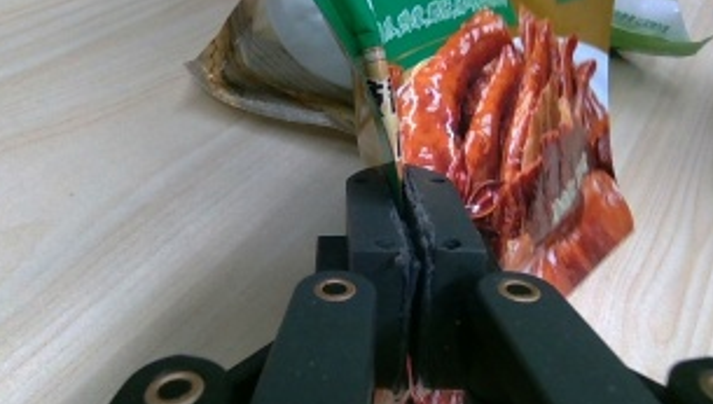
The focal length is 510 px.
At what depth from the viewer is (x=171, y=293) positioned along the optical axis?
0.14 metres

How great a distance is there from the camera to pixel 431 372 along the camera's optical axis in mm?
84

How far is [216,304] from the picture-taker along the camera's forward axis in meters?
0.14

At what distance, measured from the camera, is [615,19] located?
0.732ft

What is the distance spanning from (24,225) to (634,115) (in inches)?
10.00

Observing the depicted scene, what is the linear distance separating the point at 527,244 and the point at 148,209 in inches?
4.26

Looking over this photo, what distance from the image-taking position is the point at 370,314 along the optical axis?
6.7 cm

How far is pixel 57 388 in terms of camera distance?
121 millimetres

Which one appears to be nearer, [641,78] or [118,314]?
[118,314]

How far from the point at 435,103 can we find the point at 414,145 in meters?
0.01

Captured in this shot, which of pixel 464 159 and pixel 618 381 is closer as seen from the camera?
pixel 618 381

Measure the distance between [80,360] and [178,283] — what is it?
30 mm

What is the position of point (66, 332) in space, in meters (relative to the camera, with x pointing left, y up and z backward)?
(0.073, -0.033, -0.128)

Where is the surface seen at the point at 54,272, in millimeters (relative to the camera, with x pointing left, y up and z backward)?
(81, -19, -135)

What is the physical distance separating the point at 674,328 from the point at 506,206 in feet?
0.35

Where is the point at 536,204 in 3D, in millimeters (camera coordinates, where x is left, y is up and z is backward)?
(-46, 0, -130)

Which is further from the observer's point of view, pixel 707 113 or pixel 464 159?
pixel 707 113

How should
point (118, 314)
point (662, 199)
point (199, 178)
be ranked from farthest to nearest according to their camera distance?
1. point (662, 199)
2. point (199, 178)
3. point (118, 314)

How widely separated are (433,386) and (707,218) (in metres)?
0.19

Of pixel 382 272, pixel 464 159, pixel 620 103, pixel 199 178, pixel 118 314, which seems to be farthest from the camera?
pixel 620 103

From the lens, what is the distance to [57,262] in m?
0.14

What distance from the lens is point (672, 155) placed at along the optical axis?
234 millimetres

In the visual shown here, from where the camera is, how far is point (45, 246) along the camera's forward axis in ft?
0.45
